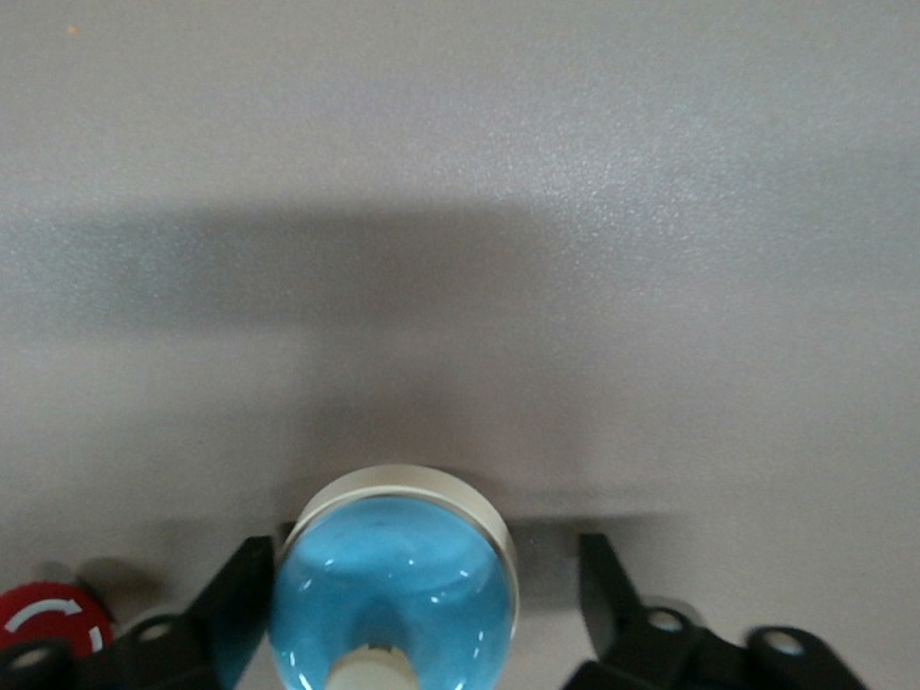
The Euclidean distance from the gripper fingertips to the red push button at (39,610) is 0.10 m.
